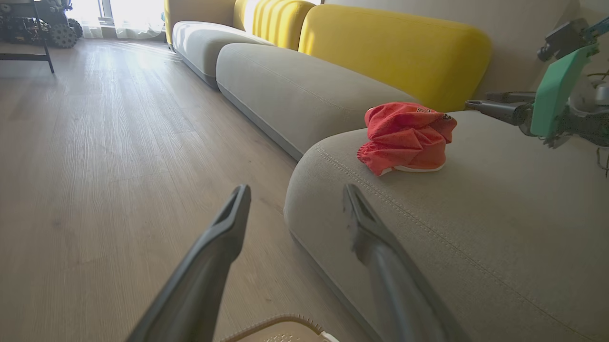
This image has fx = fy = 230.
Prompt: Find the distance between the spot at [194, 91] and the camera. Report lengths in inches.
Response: ~65.9 in

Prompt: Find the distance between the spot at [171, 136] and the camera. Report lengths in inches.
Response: ~42.9 in

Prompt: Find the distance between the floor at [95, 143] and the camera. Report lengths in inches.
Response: ~37.3 in

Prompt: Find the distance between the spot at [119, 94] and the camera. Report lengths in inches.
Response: ~55.4 in

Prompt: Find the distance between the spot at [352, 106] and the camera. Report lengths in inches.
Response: ~30.7 in

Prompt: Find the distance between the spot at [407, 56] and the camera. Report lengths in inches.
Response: ~44.1 in

